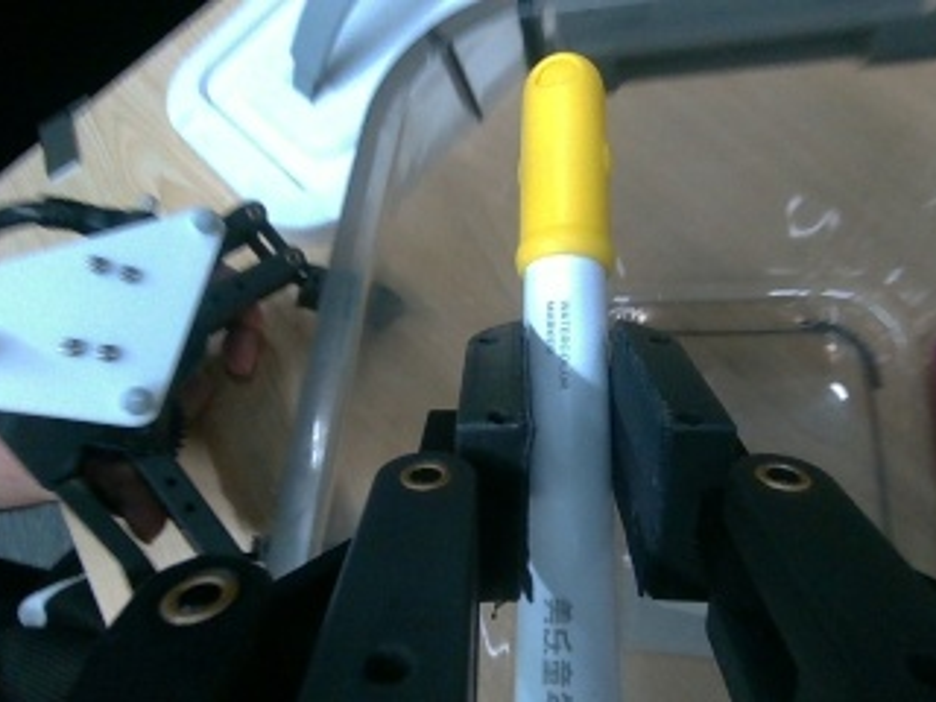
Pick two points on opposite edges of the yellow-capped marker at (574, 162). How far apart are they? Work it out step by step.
True span ≈ 1.8 cm
Endpoints: (522, 162), (609, 162)
Span in the image = 609 − 522 = 87 px
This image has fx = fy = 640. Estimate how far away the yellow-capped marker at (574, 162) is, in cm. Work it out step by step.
Distance from the camera = focal length × true span / span in the image = 640 × 1.8 / 87 = 13.2 cm
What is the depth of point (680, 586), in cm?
8.0
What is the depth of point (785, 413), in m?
0.221
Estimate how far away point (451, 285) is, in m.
0.275
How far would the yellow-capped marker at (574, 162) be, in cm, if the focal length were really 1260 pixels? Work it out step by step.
Distance from the camera = focal length × true span / span in the image = 1260 × 1.8 / 87 = 26.1 cm
